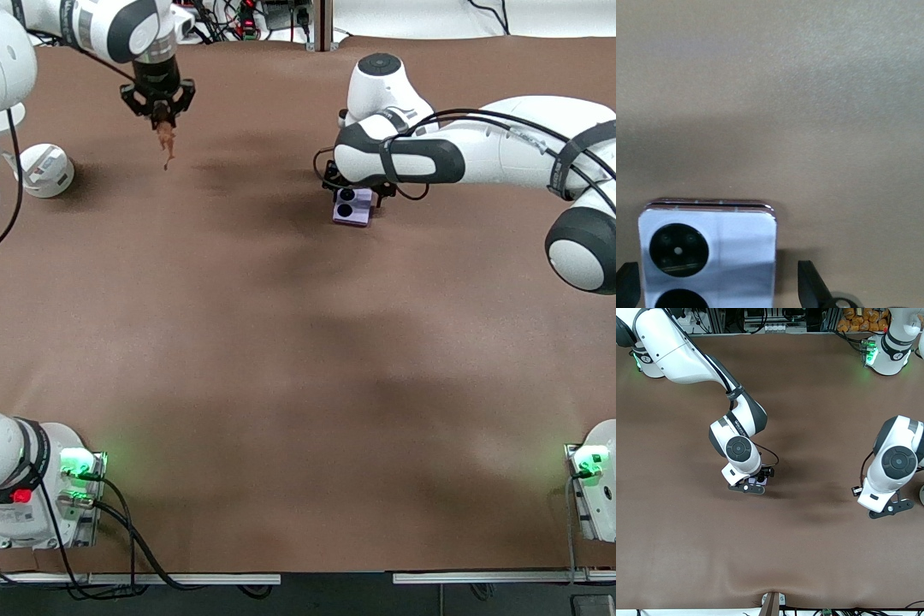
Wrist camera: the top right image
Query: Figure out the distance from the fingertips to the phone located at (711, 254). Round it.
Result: 3 centimetres
